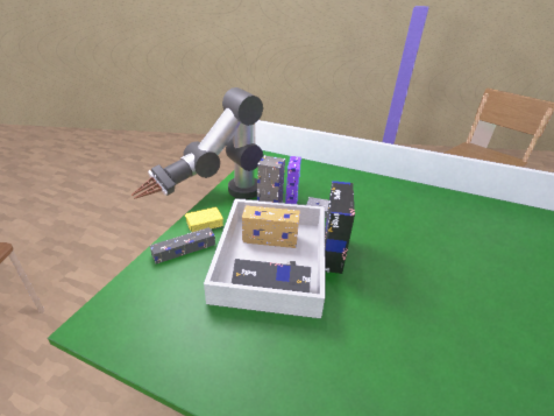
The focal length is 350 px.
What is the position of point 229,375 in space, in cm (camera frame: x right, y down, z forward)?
(-10.3, 36.5, 75.1)

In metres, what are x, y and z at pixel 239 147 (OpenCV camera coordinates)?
(-0.134, -0.213, 1.252)

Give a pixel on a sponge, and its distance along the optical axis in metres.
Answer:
[204,219], 1.157 metres

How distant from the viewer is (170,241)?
1.05 meters

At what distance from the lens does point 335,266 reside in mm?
1019

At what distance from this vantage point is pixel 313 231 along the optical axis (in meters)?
1.19

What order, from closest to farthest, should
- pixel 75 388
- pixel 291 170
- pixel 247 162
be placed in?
1. pixel 291 170
2. pixel 247 162
3. pixel 75 388

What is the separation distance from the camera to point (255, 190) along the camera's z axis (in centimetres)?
133.8

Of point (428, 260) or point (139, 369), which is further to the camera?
point (428, 260)

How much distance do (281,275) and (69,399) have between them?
4.082ft

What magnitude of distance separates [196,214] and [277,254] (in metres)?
0.31

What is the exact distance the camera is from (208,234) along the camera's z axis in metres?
1.09

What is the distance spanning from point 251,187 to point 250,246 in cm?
31.5

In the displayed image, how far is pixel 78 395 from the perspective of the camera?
1461mm

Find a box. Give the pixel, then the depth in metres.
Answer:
[339,225], 0.940 metres

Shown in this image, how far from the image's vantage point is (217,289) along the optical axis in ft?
2.88

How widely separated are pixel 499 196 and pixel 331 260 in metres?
0.83

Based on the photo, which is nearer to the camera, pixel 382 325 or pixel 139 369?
pixel 139 369

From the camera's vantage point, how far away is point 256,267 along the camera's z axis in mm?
911
